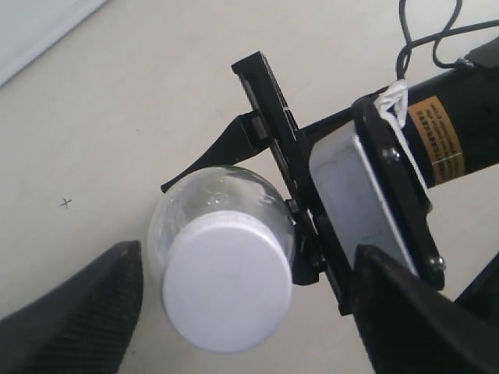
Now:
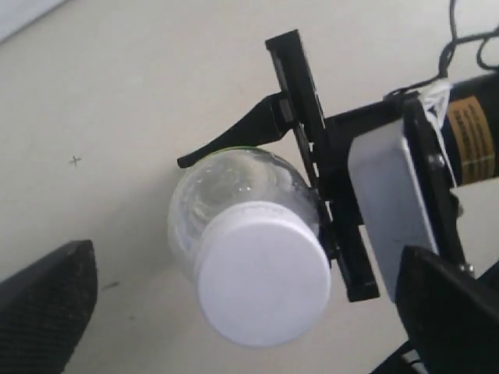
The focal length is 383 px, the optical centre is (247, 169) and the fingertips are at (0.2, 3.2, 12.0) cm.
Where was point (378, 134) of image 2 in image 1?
[334, 136]
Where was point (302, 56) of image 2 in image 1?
[267, 75]
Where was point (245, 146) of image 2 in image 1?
[221, 164]
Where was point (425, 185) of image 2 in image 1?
[383, 180]
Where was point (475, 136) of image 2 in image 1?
[441, 135]
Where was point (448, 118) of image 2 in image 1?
[412, 119]
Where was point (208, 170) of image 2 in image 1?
[180, 188]
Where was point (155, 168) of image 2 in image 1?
[142, 200]
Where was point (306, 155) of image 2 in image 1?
[285, 171]
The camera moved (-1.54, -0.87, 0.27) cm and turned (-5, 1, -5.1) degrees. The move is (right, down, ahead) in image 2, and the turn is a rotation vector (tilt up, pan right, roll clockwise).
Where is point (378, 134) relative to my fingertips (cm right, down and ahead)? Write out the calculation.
Same point in image 1: (334, 136)
Lens distortion: small
With the camera's turn undone = (334, 136) rotated by (5, -1, 5.1) degrees = (332, 110)
Parallax in x = 332 − 378 = -46 px
Pixels from centre = 332 − 247 = 85 px
Depth = (focal length × move right − pixels from centre × move ahead) ÷ parallax = (383 × (-1.54) − 85 × 0.27) ÷ (-46) = (-589.82 − 22.95) ÷ (-46) = -612.77 ÷ (-46) = 13.3 cm
Right of the camera = (x − centre x) × depth ÷ focal length = (378 − 247) × 13.3 ÷ 383 = 4.5 cm
Down from the camera = (y − centre y) × depth ÷ focal length = (134 − 169) × 13.3 ÷ 383 = -1.2 cm
Offset = (right, down, depth) − fingertips = (4.5, -1.2, 13.3) − (0.2, 3.2, 12.0) = (4.3, -4.4, 1.3) cm
If I closed now, would that point be between the fingertips? no
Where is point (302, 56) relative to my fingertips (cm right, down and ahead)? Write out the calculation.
Same point in image 1: (267, 75)
Lens distortion: small
With the camera's turn undone = (267, 75) rotated by (5, -1, 5.1) degrees = (271, 41)
Parallax in x = 271 − 302 = -31 px
Pixels from centre = 271 − 247 = 24 px
Depth = (focal length × move right − pixels from centre × move ahead) ÷ parallax = (383 × (-1.54) − 24 × 0.27) ÷ (-31) = (-589.82 − 6.48) ÷ (-31) = -596.3 ÷ (-31) = 19.2 cm
Right of the camera = (x − centre x) × depth ÷ focal length = (302 − 247) × 19.2 ÷ 383 = 2.8 cm
Down from the camera = (y − centre y) × depth ÷ focal length = (56 − 169) × 19.2 ÷ 383 = -5.7 cm
Offset = (right, down, depth) − fingertips = (2.8, -5.7, 19.2) − (0.2, 3.2, 12.0) = (2.6, -8.9, 7.2) cm
If I closed now, would that point be between the fingertips? no
